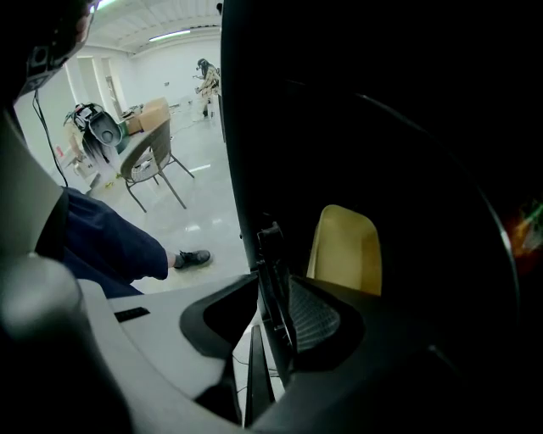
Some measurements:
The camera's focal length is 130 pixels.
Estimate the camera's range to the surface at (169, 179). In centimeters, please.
Around 117.4 cm.
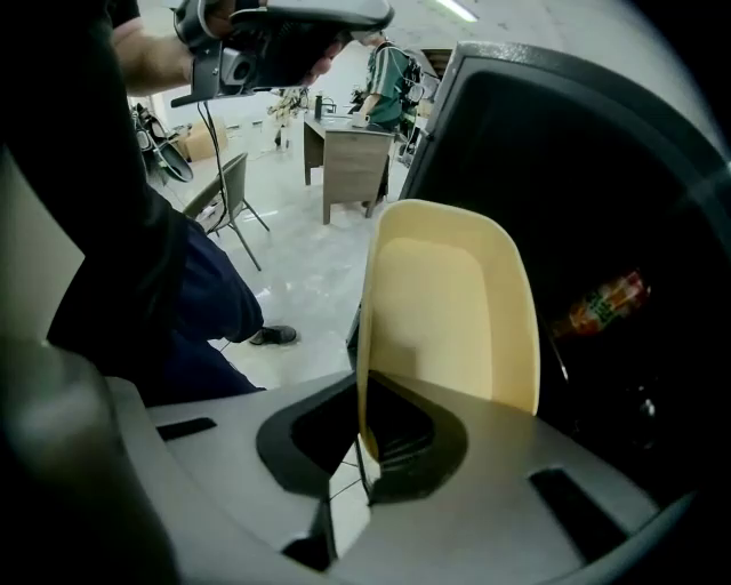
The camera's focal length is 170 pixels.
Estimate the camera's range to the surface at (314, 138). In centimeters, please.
Around 125.0 cm.
